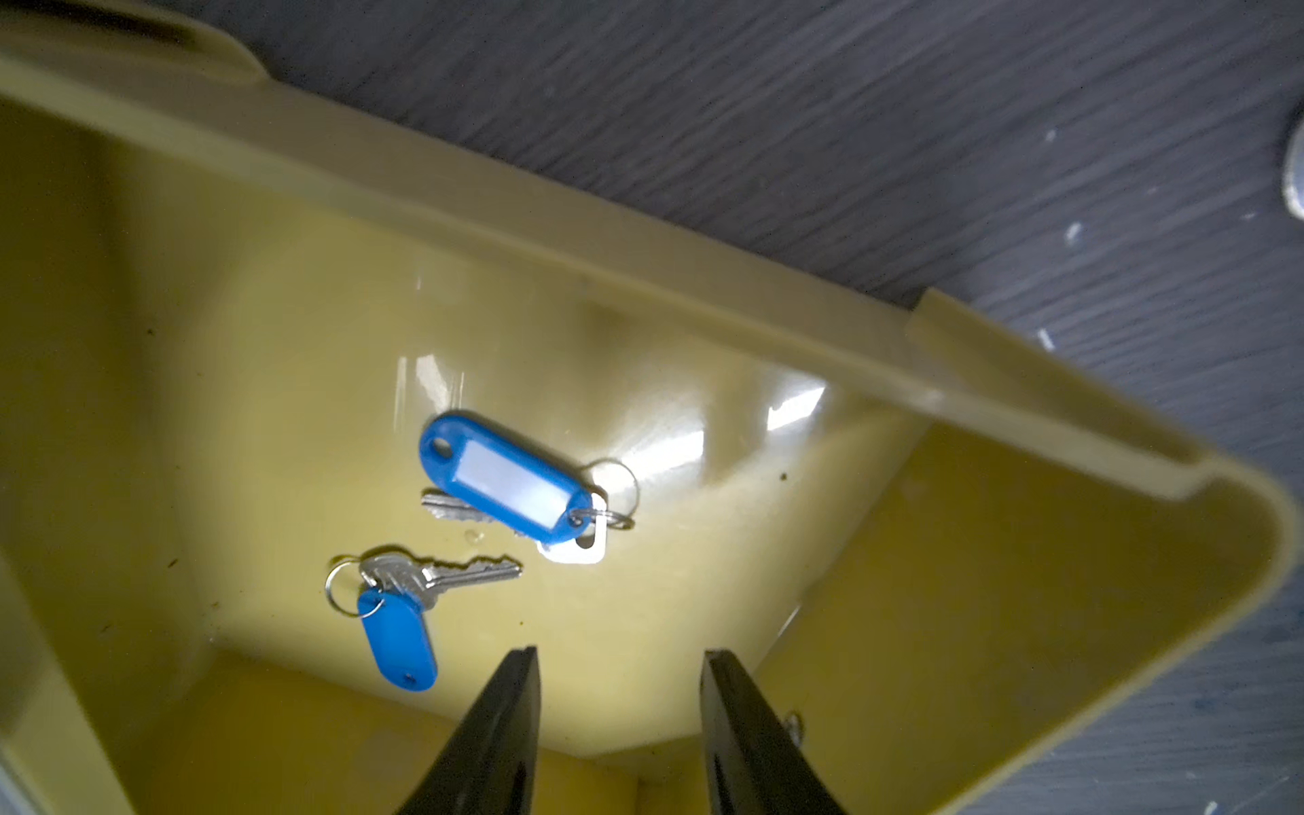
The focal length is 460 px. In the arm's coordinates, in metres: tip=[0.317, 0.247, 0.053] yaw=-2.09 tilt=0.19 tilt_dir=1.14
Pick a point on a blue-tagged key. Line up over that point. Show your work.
Blue-tagged key: pixel (473, 462)
Spot straight below the gripper: (659, 538)
Error right in the image: about -0.049 m
Error up in the image: about 0.020 m
Image right, in the arm's axes = (cos(yaw), sin(yaw)) = (cos(-2.09), sin(-2.09)) = (-0.496, -0.868)
Image up, in the arm's axes = (-sin(yaw), cos(yaw)) = (0.868, -0.496)
Move = error right * image right + error up * image up = -0.049 * (-0.496, -0.868) + 0.020 * (0.868, -0.496) = (0.042, 0.033) m
Goal = tip + move = (0.317, 0.247) + (0.042, 0.033) = (0.359, 0.280) m
Length of the move = sqrt(0.042^2 + 0.033^2) = 0.053 m
Already lined up (within 0.02 m)? 0.053 >= 0.02, so no
